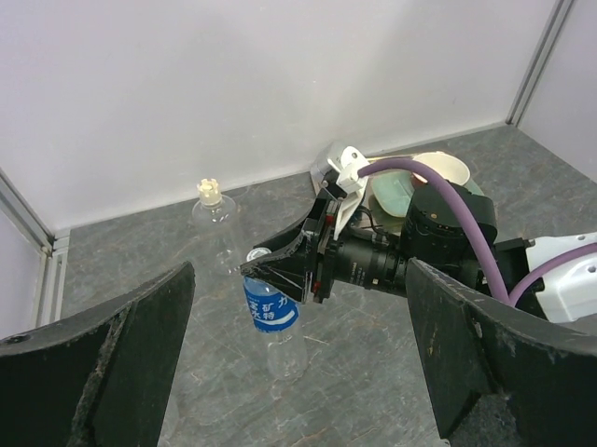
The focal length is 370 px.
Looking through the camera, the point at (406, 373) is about 0.524m away.
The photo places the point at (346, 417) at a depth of 0.486m.
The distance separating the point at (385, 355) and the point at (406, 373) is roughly 0.038m.
